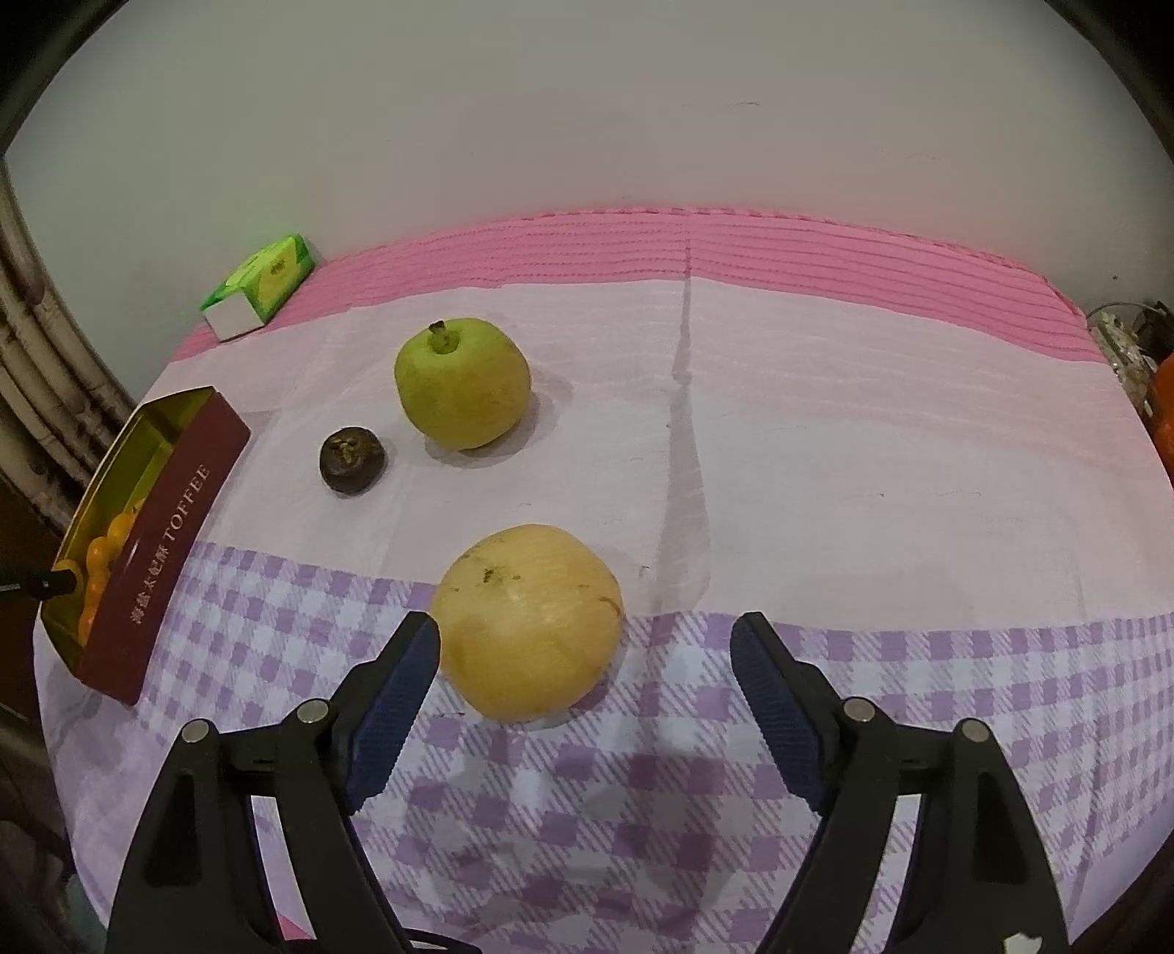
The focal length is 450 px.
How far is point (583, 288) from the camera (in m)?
0.306
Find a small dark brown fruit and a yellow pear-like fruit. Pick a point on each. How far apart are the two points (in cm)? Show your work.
Small dark brown fruit: pixel (352, 459), depth ≈ 21.4 cm
Yellow pear-like fruit: pixel (527, 610), depth ≈ 12.6 cm
Gap in the image plane ≈ 11.7 cm
Depth gap = 21.4 - 12.6 = 8.8 cm
Distance = √(gap in the image plane² + depth gap²) = √(11.7² + 8.8²) = 14.6 cm
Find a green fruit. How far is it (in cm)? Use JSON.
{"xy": [462, 379], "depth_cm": 18.6}
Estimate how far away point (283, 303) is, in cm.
41.5
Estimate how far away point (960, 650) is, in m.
0.133
